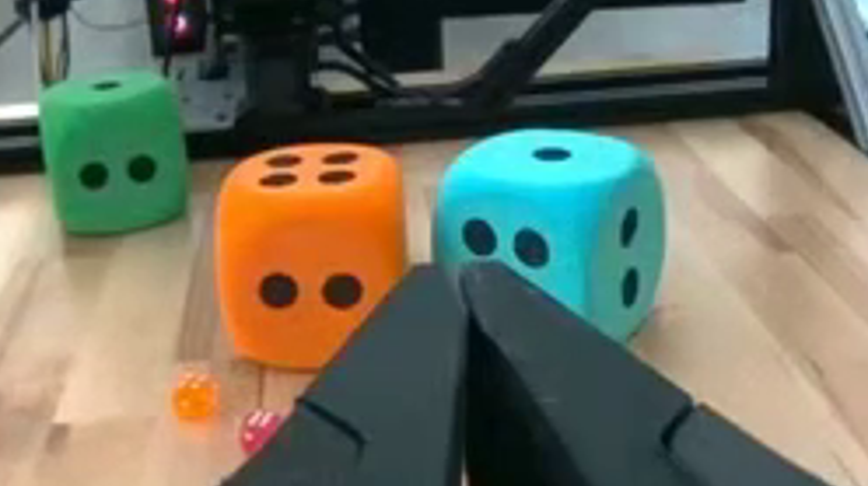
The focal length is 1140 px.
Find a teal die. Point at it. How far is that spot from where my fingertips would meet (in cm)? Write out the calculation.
Where the fingertips would meet: pixel (462, 302), depth ≈ 11.0 cm
Teal die: pixel (551, 201), depth ≈ 46.8 cm
Forward = object depth - fingertip depth = 46.8 - 11.0 = 35.8 cm
Right of the fingertips ≈ 7.0 cm
Down from the fingertips ≈ 2.1 cm
Straight-line distance = √(forward² + right² + down²) = √(35.8² + 7.0² + 2.1²) = 36.5 cm
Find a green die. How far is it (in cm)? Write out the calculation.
Pixel: (110, 117)
Edge pixels: (102, 78), (127, 230)
Size in pixels = √((127 - 102)² + (230 - 78)²) = 154 px
True size ≈ 9.0 cm
Depth = focal length × true size / size in pixels = 1140 × 9.0 / 154 = 66.6 cm
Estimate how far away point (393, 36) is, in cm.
109.4
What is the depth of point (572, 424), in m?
0.071
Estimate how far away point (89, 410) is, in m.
0.476
